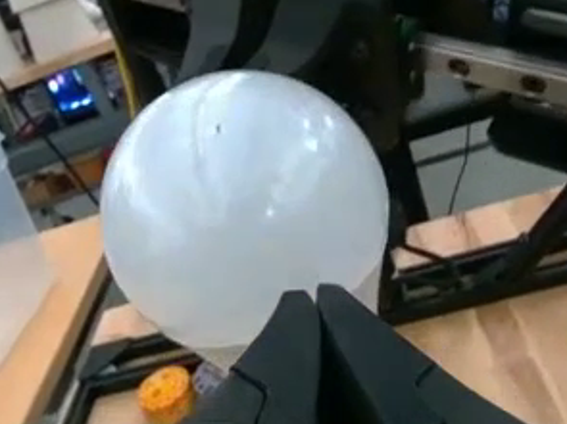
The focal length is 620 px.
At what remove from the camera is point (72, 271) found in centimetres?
105.9

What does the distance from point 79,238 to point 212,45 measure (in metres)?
1.040

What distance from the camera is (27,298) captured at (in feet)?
3.164

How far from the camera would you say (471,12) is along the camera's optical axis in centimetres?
19.0

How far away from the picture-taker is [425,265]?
0.777 m

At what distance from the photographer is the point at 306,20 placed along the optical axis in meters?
0.179

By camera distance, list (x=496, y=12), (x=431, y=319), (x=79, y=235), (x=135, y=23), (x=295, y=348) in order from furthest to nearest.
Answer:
(x=79, y=235) > (x=431, y=319) > (x=135, y=23) > (x=496, y=12) > (x=295, y=348)

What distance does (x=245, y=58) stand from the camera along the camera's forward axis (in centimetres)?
19.1

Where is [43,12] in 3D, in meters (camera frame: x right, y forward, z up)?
(-0.839, 2.128, 0.697)

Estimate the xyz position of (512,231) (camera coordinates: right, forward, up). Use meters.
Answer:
(0.291, 0.804, -0.024)

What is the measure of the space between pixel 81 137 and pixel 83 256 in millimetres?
1364

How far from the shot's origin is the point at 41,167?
7.650ft

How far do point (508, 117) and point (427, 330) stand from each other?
55.1cm

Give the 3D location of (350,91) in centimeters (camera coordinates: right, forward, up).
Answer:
(2.1, 19.6, 3.8)

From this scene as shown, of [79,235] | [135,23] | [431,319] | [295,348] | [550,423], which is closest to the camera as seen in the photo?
[295,348]

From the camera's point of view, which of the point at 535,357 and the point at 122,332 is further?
the point at 122,332

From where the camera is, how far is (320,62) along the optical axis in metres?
0.180

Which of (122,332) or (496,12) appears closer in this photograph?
(496,12)

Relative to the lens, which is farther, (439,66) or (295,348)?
(439,66)

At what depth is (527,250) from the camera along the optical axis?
0.686m

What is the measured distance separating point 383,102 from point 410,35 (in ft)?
0.073

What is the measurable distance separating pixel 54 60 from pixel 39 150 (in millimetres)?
371

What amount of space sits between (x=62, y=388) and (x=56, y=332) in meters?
0.103
